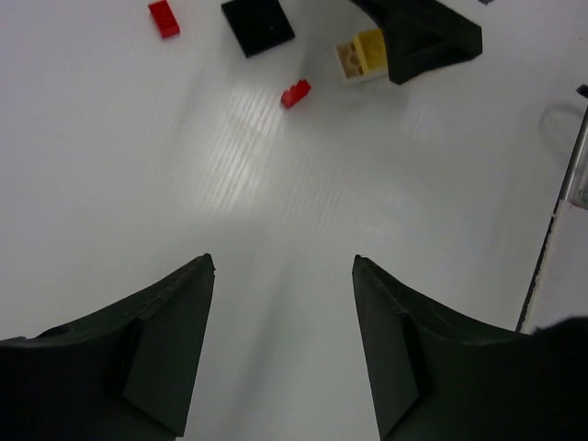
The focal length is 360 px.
Question: In this picture, how far from the camera is the surface at 532,203? Answer in a sentence.
Answer: From the viewpoint of this photo, the surface at 532,203 is 36.2 centimeters away.

Question: Distance from the surface at 231,296 to the surface at 158,66? Answer in a sentence.
Answer: Taking depth into account, the surface at 158,66 and the surface at 231,296 are 20.0 centimeters apart.

Question: what depth is the surface at 278,424 at
Answer in a sentence.
Answer: The surface at 278,424 lies at roughly 31.2 centimeters from the camera.

Question: Does the surface at 231,296 sit beyond the 70 centimeters mark from the camera? (Y/N)
Answer: N

Question: Which one is less deep in the scene, the surface at 447,223 or the surface at 158,66? Answer in a sentence.
Answer: Out of the surface at 447,223 and the surface at 158,66, closest to the camera is the surface at 158,66.

Question: Q: distance between the surface at 408,84 and the surface at 278,424? Answer in a sentence.
Answer: The estimated distance from the surface at 278,424 to the surface at 408,84 is 33.0 centimeters.

Question: The surface at 265,355 is how far from the surface at 532,203? Answer in a sentence.
Answer: In the real scene, the surface at 532,203 and the surface at 265,355 are separated by 30.2 centimeters, point to point.

